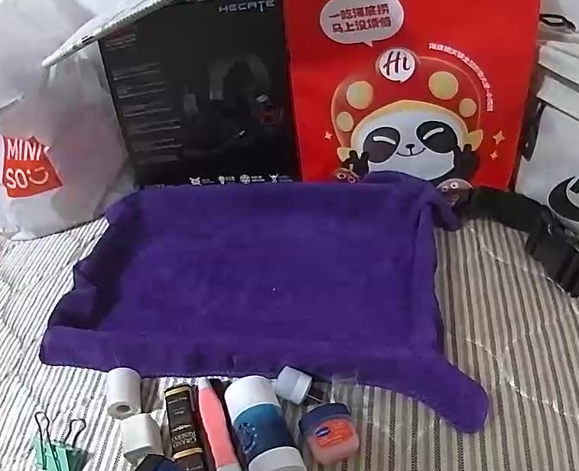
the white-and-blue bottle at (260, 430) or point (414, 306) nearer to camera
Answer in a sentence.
Looking at the white-and-blue bottle at (260, 430) and point (414, 306), what sits nearer the lens is the white-and-blue bottle at (260, 430).
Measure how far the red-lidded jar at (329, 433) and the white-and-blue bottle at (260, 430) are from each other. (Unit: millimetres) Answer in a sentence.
The 3D distance between the red-lidded jar at (329, 433) and the white-and-blue bottle at (260, 430) comes to 46 mm.
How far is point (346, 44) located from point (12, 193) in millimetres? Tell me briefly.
The straight-line distance between point (346, 44) and point (12, 193) is 416 mm.
